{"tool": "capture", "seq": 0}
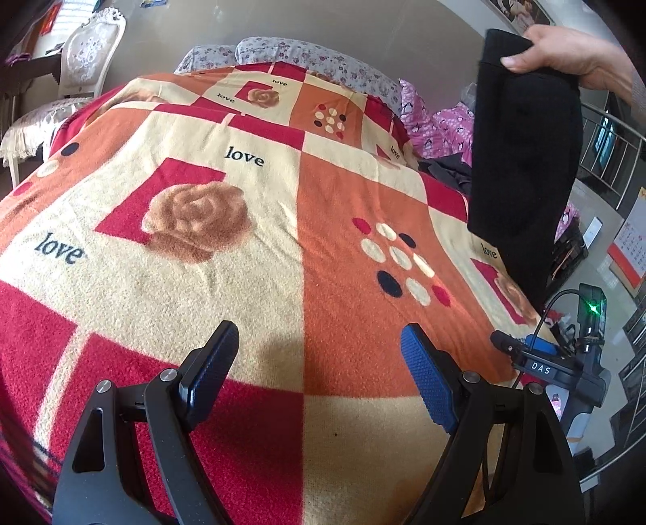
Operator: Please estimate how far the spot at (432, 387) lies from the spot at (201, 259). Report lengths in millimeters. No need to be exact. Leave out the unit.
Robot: 164
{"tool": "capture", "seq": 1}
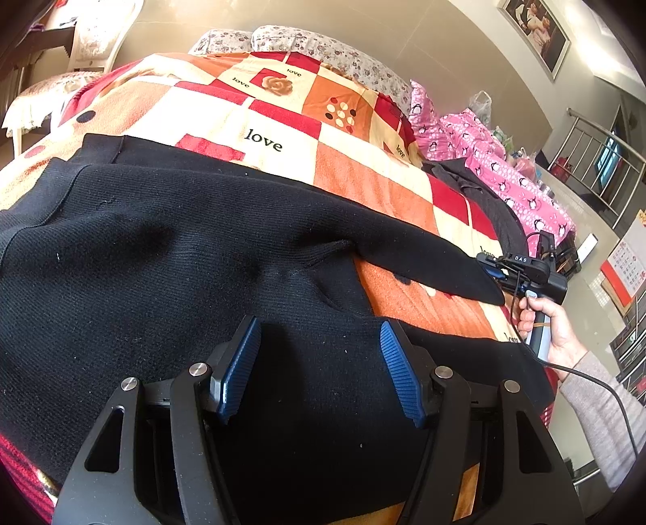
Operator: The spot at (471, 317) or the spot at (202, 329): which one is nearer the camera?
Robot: spot at (202, 329)
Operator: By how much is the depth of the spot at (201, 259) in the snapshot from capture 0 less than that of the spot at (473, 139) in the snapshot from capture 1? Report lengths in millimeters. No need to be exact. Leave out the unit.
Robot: 906
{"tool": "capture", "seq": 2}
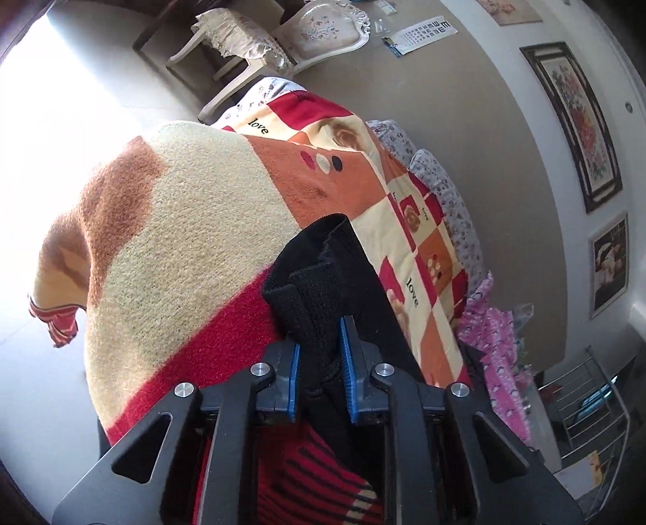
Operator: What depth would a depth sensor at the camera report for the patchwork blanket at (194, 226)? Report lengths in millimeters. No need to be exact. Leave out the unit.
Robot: 102
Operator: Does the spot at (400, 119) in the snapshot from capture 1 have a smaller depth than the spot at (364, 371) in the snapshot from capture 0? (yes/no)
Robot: No
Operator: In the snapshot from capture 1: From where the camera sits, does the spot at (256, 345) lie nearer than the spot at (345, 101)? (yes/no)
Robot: Yes
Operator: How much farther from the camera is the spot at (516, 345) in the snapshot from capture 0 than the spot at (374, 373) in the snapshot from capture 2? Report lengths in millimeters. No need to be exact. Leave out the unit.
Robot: 109
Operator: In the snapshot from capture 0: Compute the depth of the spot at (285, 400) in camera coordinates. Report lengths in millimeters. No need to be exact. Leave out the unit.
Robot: 116
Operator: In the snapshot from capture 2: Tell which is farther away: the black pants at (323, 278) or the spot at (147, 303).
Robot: black pants at (323, 278)
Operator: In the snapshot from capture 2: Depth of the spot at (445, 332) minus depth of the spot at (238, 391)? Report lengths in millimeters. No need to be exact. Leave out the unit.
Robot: 471
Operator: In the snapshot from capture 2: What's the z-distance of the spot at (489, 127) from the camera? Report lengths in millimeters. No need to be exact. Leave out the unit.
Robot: 1104
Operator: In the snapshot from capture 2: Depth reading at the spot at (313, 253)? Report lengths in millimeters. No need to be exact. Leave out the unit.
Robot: 153
